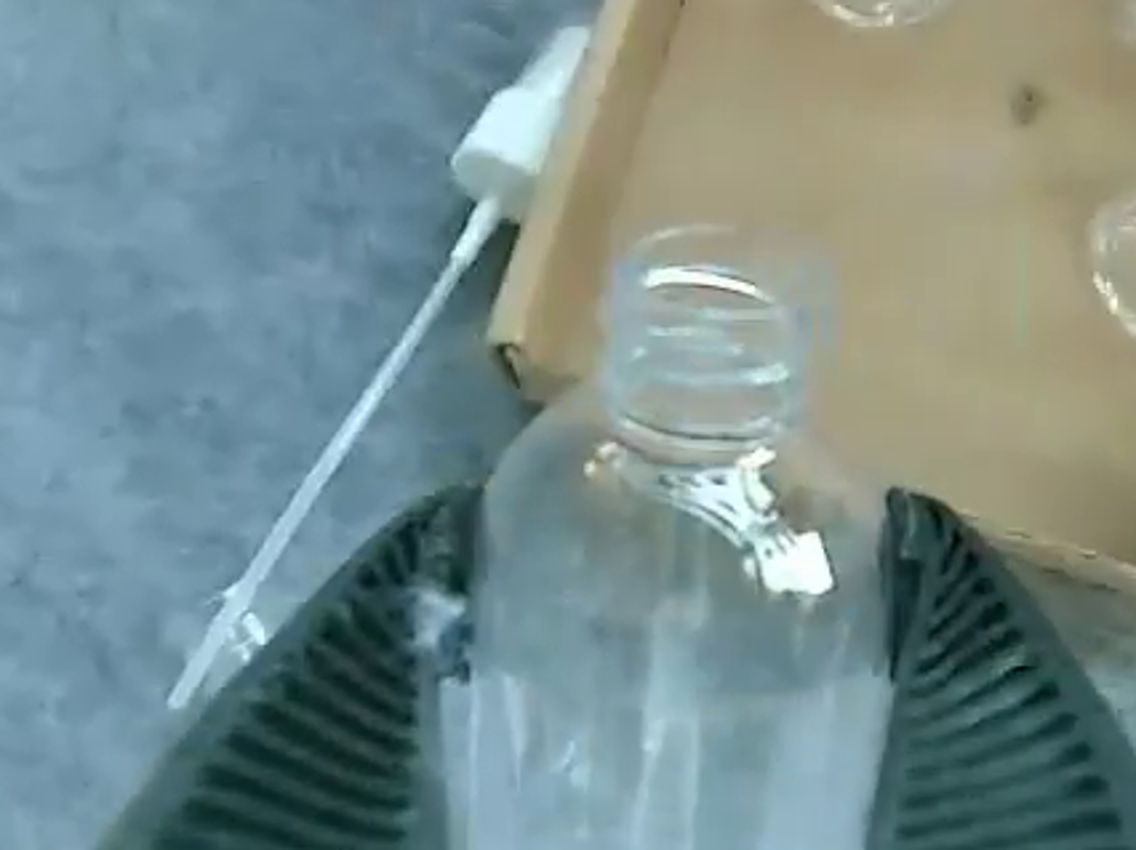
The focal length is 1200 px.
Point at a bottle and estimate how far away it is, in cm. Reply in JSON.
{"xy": [681, 688], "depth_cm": 11.6}
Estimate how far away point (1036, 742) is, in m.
0.091
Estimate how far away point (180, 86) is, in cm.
25.3
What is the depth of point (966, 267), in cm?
24.8
